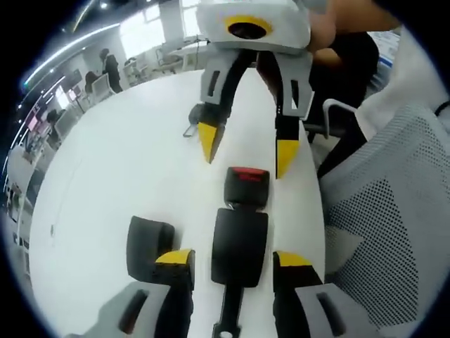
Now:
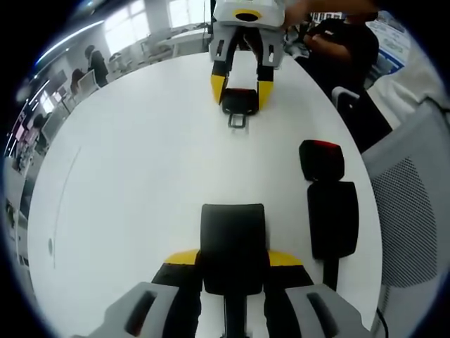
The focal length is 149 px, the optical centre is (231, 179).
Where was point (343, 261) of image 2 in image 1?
[252, 290]
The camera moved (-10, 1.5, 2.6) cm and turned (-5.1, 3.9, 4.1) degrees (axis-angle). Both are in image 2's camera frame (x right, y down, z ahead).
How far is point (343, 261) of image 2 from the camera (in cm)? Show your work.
Same point in image 1: (252, 290)
Lens distortion: too large to triangulate
Depth by eye ≈ 10.9 cm
